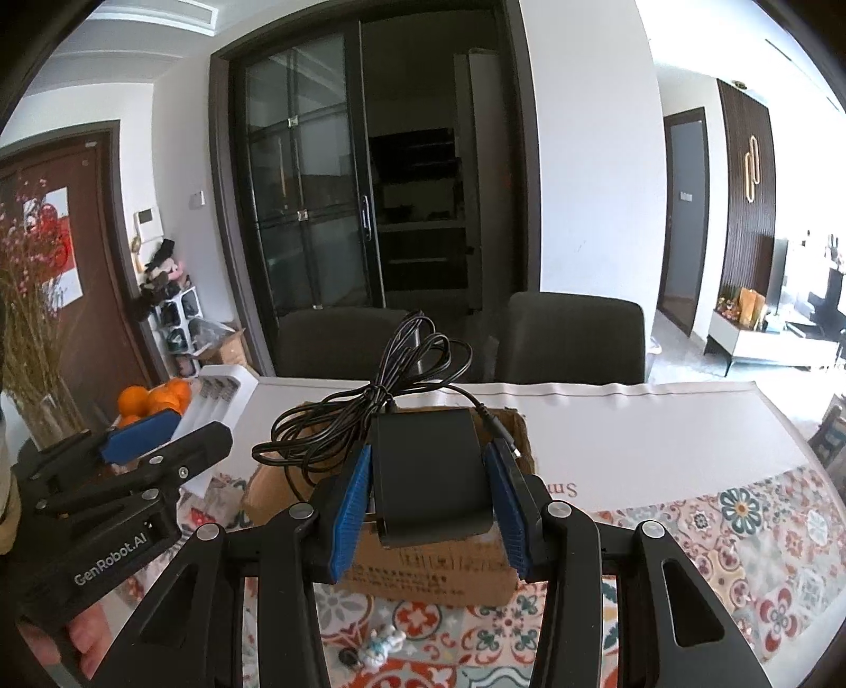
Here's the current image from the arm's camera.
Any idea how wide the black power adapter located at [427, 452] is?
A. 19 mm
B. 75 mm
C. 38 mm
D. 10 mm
C
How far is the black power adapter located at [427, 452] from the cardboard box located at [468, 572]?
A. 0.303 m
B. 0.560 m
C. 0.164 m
C
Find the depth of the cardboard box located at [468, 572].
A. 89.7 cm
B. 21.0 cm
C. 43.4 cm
B
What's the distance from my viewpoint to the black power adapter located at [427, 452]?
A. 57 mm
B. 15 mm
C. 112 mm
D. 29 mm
C
